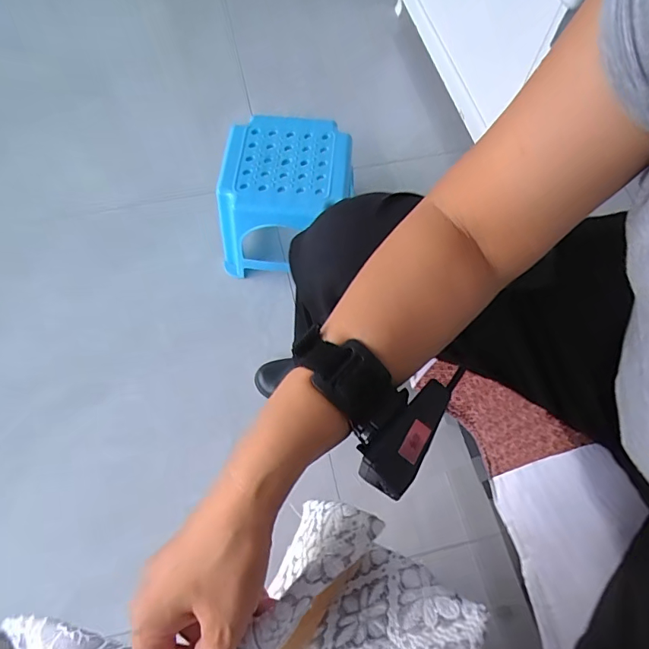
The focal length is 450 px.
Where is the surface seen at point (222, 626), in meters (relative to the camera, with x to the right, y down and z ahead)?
(-0.049, 0.143, 0.216)

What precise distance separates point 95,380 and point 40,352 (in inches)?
4.55

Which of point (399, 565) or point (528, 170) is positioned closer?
point (528, 170)

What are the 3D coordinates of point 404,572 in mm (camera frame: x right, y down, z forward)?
(53, 165, 303)

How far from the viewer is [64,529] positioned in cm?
74.0

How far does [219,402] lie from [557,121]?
71.8 centimetres

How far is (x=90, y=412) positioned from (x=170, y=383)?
0.14m

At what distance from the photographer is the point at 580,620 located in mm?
437

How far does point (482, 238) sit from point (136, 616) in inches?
10.85

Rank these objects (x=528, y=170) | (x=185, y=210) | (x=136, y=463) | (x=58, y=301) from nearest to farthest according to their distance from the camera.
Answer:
(x=528, y=170), (x=136, y=463), (x=58, y=301), (x=185, y=210)

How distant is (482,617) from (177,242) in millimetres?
890

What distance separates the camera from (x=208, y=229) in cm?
99.0

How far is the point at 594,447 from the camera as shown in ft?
1.42

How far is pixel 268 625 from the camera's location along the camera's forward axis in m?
0.25

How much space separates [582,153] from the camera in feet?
0.75

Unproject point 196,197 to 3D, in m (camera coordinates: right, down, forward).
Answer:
(-0.286, -0.283, 1.016)

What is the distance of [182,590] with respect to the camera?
0.717 feet

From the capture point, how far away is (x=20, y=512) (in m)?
0.74

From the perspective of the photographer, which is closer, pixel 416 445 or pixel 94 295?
pixel 416 445

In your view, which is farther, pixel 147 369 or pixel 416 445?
pixel 147 369

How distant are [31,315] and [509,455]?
0.90 m

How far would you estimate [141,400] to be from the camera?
82.0 cm

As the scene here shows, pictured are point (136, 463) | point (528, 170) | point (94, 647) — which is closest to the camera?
point (528, 170)
